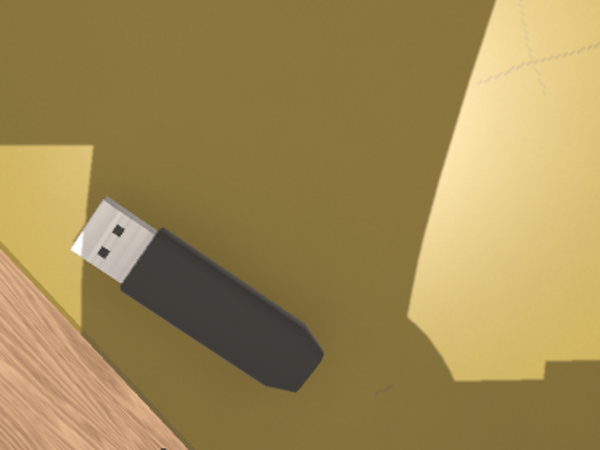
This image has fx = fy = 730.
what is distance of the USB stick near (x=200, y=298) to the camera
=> ~13.8 centimeters
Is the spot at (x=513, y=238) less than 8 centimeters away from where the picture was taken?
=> no
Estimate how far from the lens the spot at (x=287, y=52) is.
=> ~14.0 centimeters
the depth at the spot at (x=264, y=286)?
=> ~14.8 centimeters
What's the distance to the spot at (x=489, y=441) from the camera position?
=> ~15.8 centimeters
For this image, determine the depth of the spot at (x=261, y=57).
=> ~14.0 centimeters
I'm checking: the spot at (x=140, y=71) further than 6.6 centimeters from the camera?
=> yes
